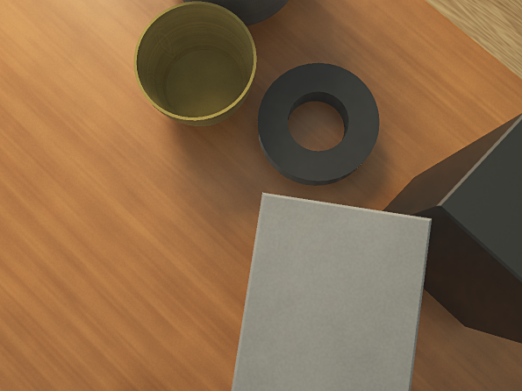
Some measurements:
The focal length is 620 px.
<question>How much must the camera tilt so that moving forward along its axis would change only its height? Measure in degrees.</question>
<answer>Approximately 7°</answer>
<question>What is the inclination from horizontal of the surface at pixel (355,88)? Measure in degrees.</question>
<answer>Approximately 0°</answer>
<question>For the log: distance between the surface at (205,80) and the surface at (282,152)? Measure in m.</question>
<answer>Approximately 0.06m</answer>
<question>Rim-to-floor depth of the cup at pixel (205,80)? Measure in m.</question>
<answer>Approximately 0.04m</answer>
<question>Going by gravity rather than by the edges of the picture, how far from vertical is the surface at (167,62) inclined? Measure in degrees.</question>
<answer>Approximately 15°</answer>
